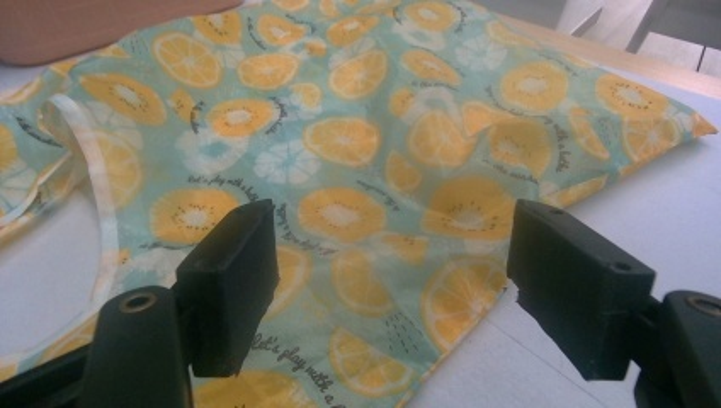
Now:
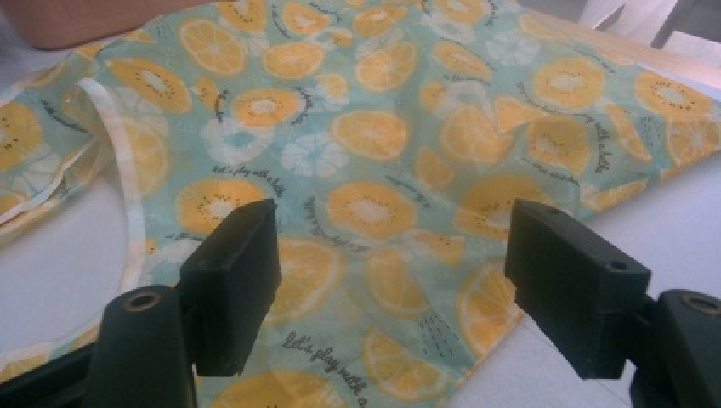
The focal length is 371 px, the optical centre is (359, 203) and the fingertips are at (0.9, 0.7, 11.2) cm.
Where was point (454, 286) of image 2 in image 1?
[418, 284]
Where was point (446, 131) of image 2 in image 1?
[413, 136]
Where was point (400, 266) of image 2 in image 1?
[365, 266]
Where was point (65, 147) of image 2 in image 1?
[40, 162]
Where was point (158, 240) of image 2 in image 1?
[132, 250]
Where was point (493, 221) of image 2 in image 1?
[459, 221]
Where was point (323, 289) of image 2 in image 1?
[290, 291]
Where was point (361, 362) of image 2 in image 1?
[328, 361]
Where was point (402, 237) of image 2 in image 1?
[369, 239]
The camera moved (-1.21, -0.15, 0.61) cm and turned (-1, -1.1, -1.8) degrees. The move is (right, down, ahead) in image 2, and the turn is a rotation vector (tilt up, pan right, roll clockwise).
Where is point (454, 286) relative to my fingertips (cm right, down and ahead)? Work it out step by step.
Match in image 1: (418, 284)
Lens distortion: small
With the camera's turn undone = (418, 284) rotated by (1, 1.1, 1.8) degrees = (423, 279)
Disparity in x = 423 − 454 = -31 px
Pixels from centre = 423 − 359 = 64 px
Depth = (focal length × move right − pixels from centre × move ahead) ÷ disparity = (371 × (-1.21) − 64 × 0.61) ÷ (-31) = (-448.91 − 39.04) ÷ (-31) = -487.95 ÷ (-31) = 15.7 cm
Right of the camera = (x − centre x) × depth ÷ focal length = (454 − 359) × 15.7 ÷ 371 = 4.0 cm
Down from the camera = (y − centre y) × depth ÷ focal length = (286 − 203) × 15.7 ÷ 371 = 3.5 cm
Offset = (right, down, depth) − fingertips = (4.0, 3.5, 15.7) − (0.9, 0.7, 11.2) = (3.1, 2.8, 4.5) cm
Would closing now pinch that exact spot? no
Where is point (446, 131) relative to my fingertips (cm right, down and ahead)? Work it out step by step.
Match in image 1: (413, 136)
Lens distortion: small
With the camera's turn undone = (413, 136) rotated by (1, 1.1, 1.8) degrees = (423, 131)
Disparity in x = 423 − 446 = -23 px
Pixels from centre = 423 − 359 = 64 px
Depth = (focal length × move right − pixels from centre × move ahead) ÷ disparity = (371 × (-1.21) − 64 × 0.61) ÷ (-23) = (-448.91 − 39.04) ÷ (-23) = -487.95 ÷ (-23) = 21.2 cm
Right of the camera = (x − centre x) × depth ÷ focal length = (446 − 359) × 21.2 ÷ 371 = 5.0 cm
Down from the camera = (y − centre y) × depth ÷ focal length = (131 − 203) × 21.2 ÷ 371 = -4.1 cm
Offset = (right, down, depth) − fingertips = (5.0, -4.1, 21.2) − (0.9, 0.7, 11.2) = (4.1, -4.8, 10.0) cm
Would closing now pinch that exact spot? no
